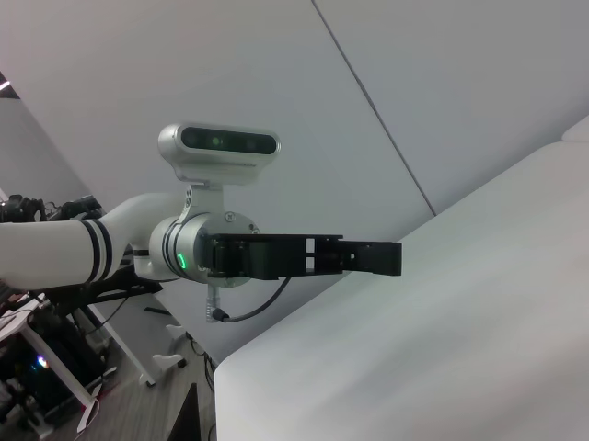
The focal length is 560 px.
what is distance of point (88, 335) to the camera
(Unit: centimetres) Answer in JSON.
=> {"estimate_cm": 363.8}
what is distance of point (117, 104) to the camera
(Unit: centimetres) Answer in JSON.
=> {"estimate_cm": 72.1}
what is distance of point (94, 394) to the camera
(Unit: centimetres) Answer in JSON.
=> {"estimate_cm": 324.0}
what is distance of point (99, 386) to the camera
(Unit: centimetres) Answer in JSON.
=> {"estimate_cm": 330.6}
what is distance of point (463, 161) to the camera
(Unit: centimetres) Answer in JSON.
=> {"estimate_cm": 84.5}
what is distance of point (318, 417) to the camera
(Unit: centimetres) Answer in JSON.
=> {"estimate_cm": 54.2}
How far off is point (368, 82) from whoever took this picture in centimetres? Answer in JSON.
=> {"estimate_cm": 79.1}
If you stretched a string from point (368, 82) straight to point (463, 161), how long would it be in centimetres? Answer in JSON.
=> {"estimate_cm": 19.1}
